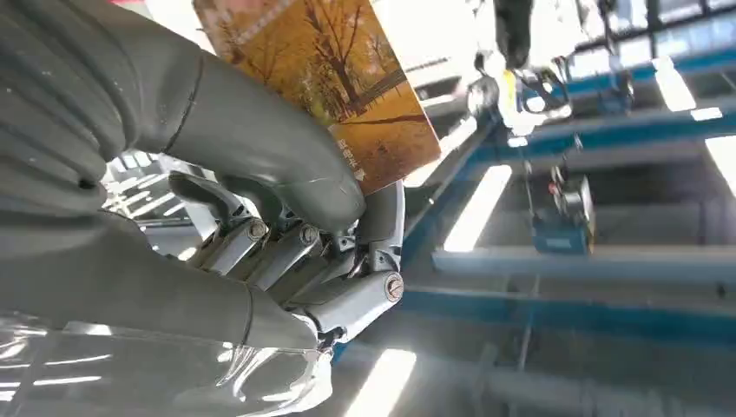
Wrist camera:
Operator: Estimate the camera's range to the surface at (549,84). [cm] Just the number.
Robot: 184.4
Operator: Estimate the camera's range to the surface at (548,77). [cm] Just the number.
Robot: 182.3
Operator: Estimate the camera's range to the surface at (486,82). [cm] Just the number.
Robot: 490.4
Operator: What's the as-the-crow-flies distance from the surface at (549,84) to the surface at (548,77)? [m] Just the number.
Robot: 0.037
